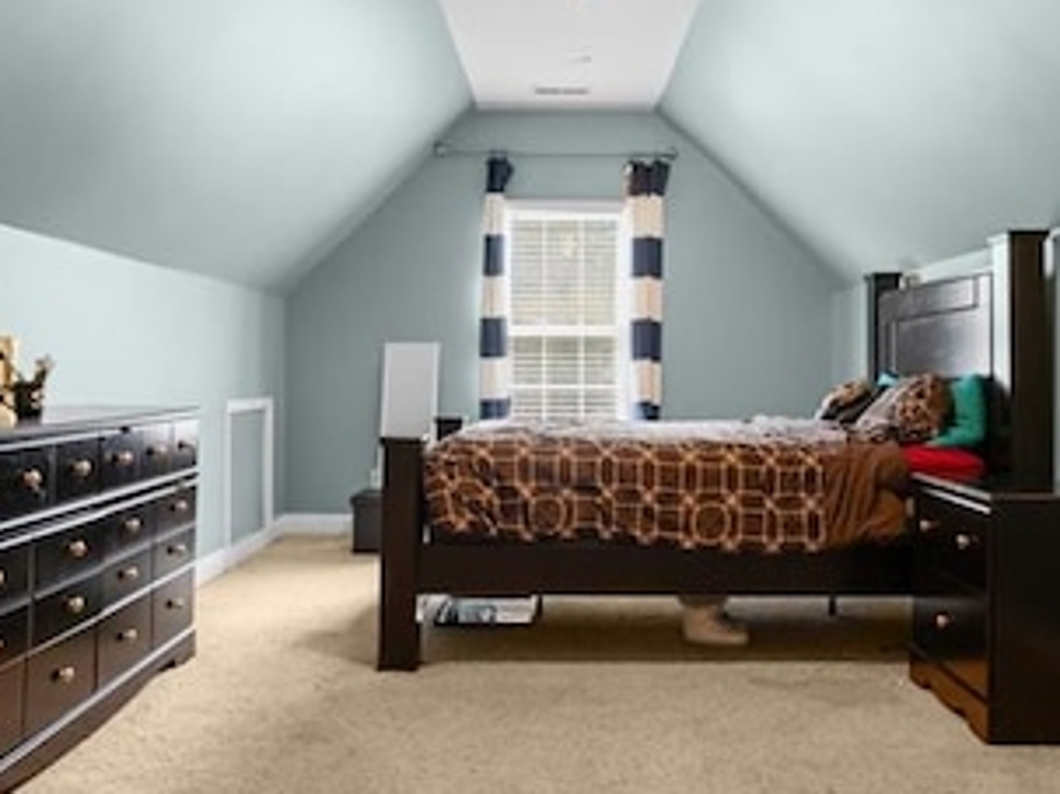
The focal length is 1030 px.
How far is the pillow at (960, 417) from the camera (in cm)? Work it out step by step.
Edge pixels: (968, 373), (968, 450)
Real span ≈ 29.1 cm
Apparent span = 450 - 373 = 77 px
Distance = focal length * real span / apparent span = 1030 * 29.1 / 77 = 389.3 cm
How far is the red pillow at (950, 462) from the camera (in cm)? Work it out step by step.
Edge pixels: (904, 455), (985, 466)
Real span ≈ 29.2 cm
Apparent span = sqrt((985 - 904)^2 + (466 - 455)^2) = 82 px
Distance = focal length * real span / apparent span = 1030 * 29.2 / 82 = 366.8 cm
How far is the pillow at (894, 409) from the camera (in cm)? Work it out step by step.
Edge pixels: (849, 425), (949, 413)
Real span ≈ 38.2 cm
Apparent span = sqrt((949 - 849)^2 + (425 - 413)^2) = 101 px
Distance = focal length * real span / apparent span = 1030 * 38.2 / 101 = 389.6 cm
